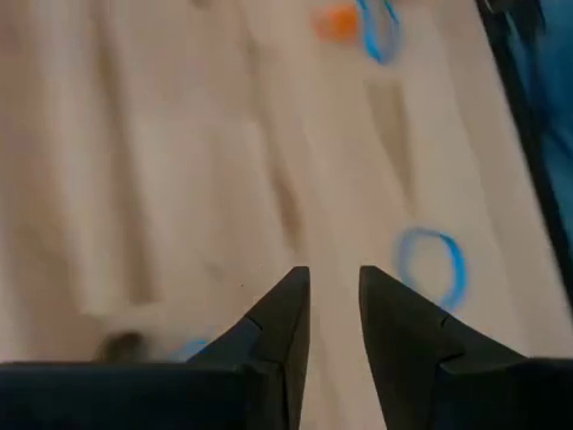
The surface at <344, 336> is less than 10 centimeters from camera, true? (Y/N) N
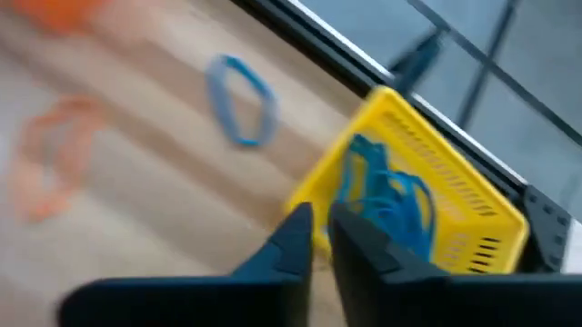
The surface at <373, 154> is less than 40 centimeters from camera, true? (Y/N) Y
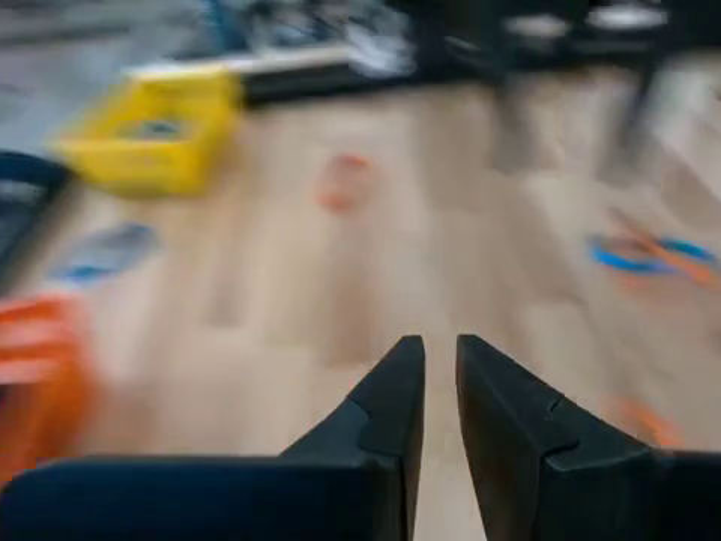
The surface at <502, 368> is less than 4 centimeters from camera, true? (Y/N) N
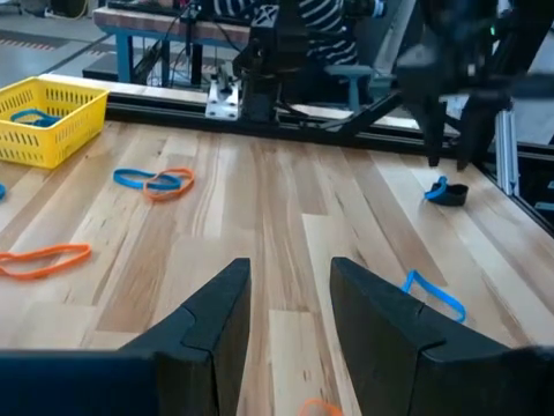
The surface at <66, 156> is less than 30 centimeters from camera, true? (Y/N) N
